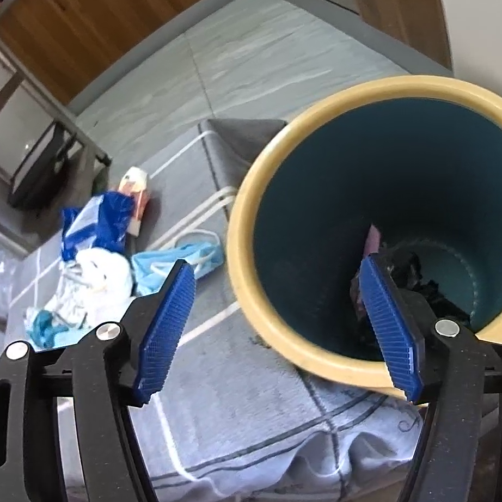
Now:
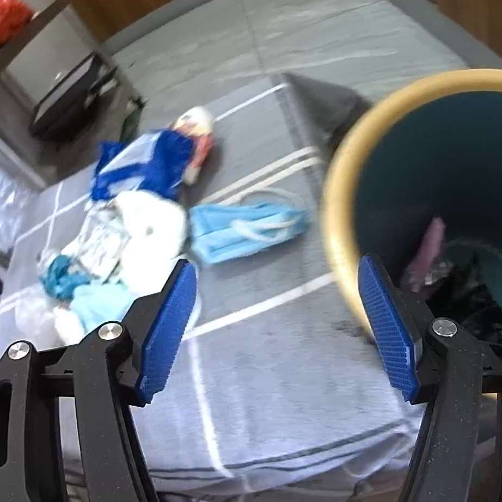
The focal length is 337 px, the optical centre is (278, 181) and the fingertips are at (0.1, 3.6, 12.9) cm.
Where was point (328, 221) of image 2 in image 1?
[230, 253]
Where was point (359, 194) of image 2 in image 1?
[257, 223]
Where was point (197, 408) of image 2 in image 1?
[159, 422]
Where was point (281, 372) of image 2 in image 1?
[215, 384]
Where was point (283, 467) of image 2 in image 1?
[231, 467]
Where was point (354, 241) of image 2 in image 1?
[253, 266]
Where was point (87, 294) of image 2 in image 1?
[65, 339]
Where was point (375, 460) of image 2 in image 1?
[325, 458]
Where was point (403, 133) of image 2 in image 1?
[303, 158]
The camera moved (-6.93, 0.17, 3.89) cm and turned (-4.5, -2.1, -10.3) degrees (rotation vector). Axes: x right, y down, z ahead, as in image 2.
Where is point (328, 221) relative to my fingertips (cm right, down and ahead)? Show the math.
Match in image 1: (230, 253)
Lens distortion: small
With the camera's turn undone = (230, 253) rotated by (4.5, 2.1, 10.3) degrees = (233, 217)
Parallax in x = 233 - 328 = -95 px
Pixels from centre = 233 - 278 = -45 px
Depth = (focal length · move right - pixels from centre · move ahead) / parallax = (337 · (-6.93) - (-45) · 3.89) / (-95) = (-2335.41 - (-175.05)) / (-95) = -2160.36 / (-95) = 22.7 cm
Right of the camera = (x - centre x) · depth / focal length = (328 - 278) · 22.7 / 337 = 3.4 cm
Down from the camera = (y - centre y) · depth / focal length = (221 - 181) · 22.7 / 337 = 2.7 cm
Offset = (right, down, depth) - fingertips = (3.4, 2.7, 22.7) - (0.1, 3.6, 12.9) = (3.3, -0.9, 9.8) cm
Between the fingers? no
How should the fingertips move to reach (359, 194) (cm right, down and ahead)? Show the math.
Match in image 1: (257, 223)
Lens distortion: small
With the camera's turn undone = (257, 223) rotated by (4.5, 2.1, 10.3) degrees = (265, 193)
Parallax in x = 265 - 359 = -94 px
Pixels from centre = 265 - 278 = -13 px
Depth = (focal length · move right - pixels from centre · move ahead) / parallax = (337 · (-6.93) - (-13) · 3.89) / (-94) = (-2335.41 - (-50.57)) / (-94) = -2284.84 / (-94) = 24.3 cm
Right of the camera = (x - centre x) · depth / focal length = (359 - 278) · 24.3 / 337 = 5.8 cm
Down from the camera = (y - centre y) · depth / focal length = (194 - 181) · 24.3 / 337 = 0.9 cm
Offset = (right, down, depth) - fingertips = (5.8, 0.9, 24.3) - (0.1, 3.6, 12.9) = (5.7, -2.7, 11.4) cm
Between the fingers? no
